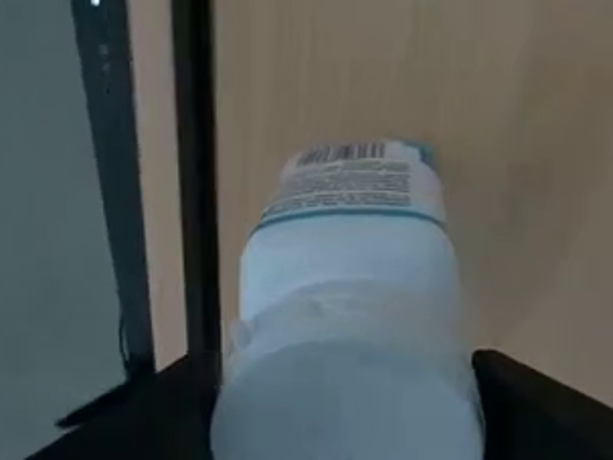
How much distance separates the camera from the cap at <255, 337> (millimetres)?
90 mm

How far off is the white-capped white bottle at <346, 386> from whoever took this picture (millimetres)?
85 mm

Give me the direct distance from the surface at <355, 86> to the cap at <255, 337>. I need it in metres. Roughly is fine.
0.08 m

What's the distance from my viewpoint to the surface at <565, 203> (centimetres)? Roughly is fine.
15 cm

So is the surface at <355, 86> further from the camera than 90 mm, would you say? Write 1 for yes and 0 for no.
1

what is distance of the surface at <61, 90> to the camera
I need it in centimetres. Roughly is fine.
109 cm

